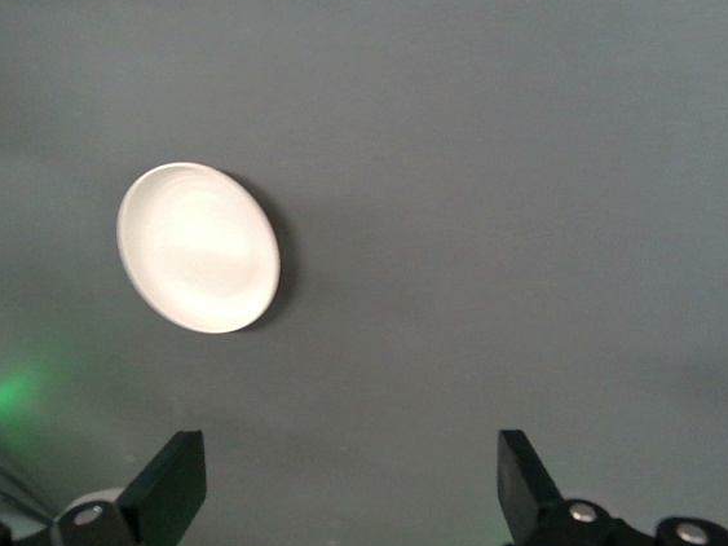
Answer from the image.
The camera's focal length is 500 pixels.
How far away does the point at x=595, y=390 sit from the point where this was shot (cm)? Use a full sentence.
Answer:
The estimated depth of the point at x=595, y=390 from the camera is 51.6 centimeters.
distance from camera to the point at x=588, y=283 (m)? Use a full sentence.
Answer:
The point at x=588, y=283 is at a depth of 0.479 meters.
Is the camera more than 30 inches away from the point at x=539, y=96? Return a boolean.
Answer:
False
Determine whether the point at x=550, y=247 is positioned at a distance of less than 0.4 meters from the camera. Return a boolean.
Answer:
False
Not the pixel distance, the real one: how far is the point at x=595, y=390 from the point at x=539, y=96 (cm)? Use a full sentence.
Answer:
From the point at x=595, y=390 to the point at x=539, y=96 it is 30.2 centimeters.
